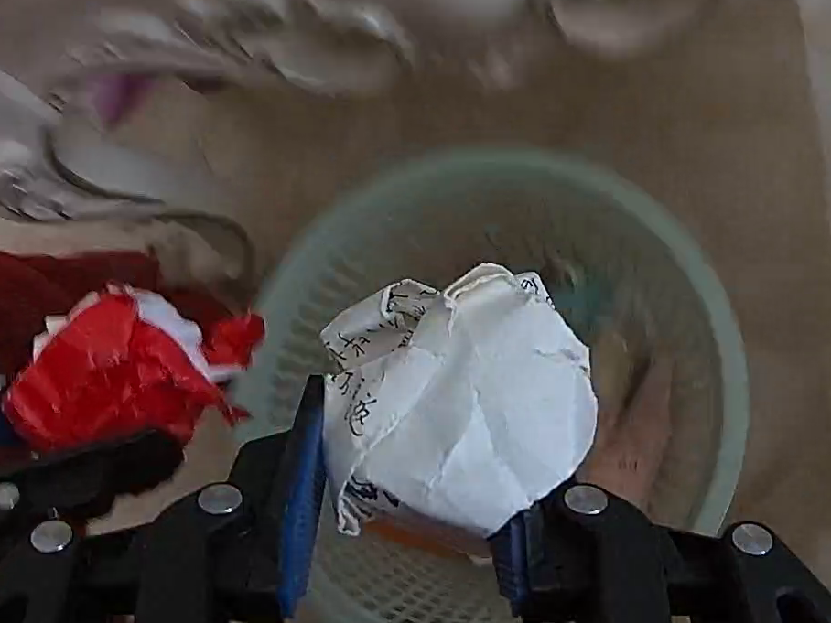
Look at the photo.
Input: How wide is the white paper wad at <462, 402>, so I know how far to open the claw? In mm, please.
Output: 49
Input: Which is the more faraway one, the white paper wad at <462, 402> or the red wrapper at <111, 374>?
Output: red wrapper
